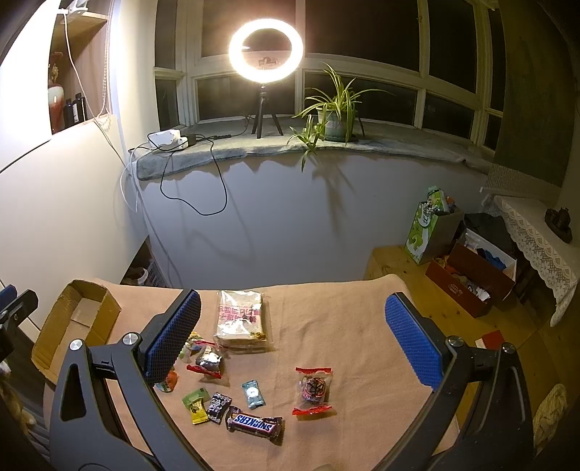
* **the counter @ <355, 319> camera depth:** 0.38 m
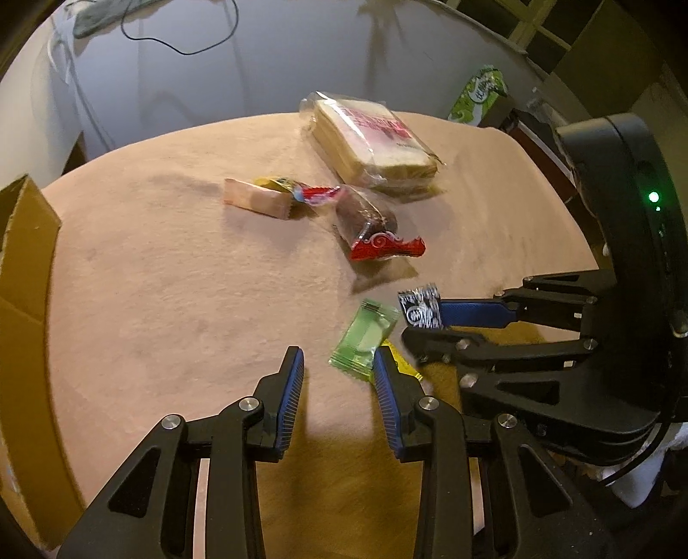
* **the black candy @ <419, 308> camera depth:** 0.16 m
